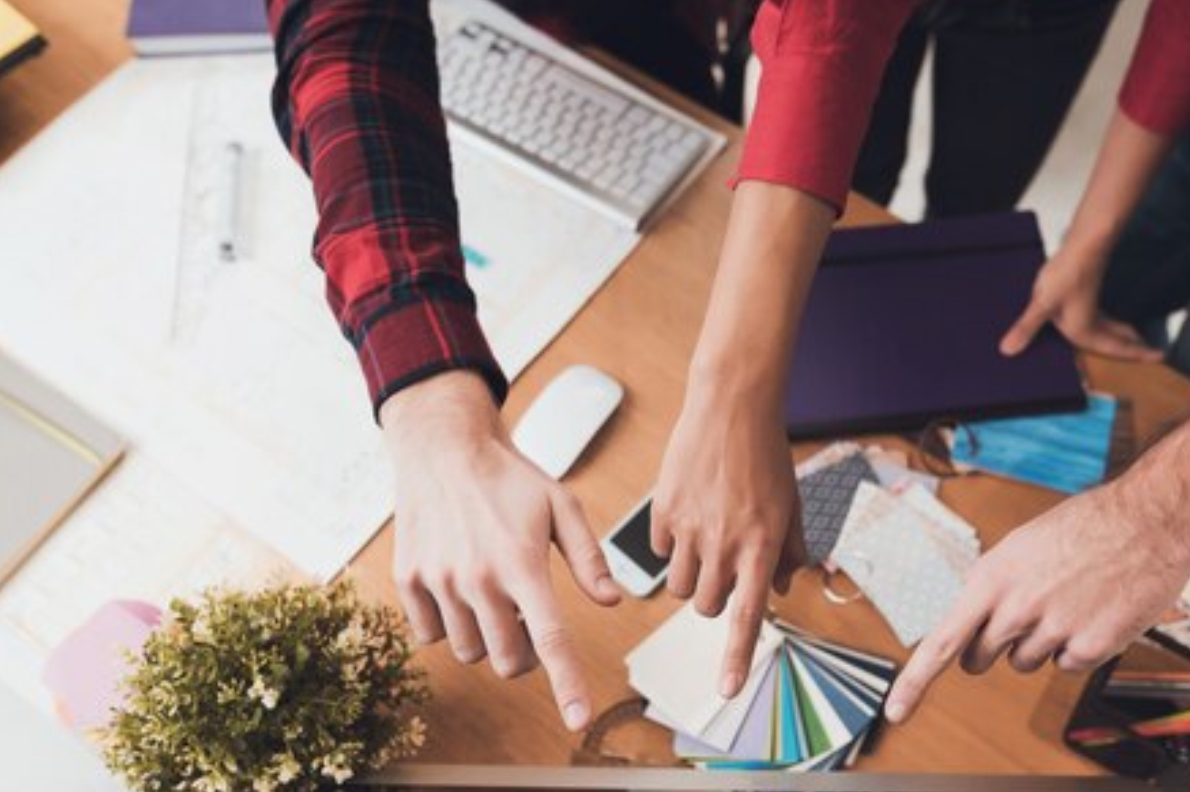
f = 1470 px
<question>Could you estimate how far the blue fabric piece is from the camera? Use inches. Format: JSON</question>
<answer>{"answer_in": 41.3}</answer>
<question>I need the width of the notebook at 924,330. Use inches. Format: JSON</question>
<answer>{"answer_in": 6.8}</answer>
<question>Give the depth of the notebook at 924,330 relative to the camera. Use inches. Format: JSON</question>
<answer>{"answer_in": 41.6}</answer>
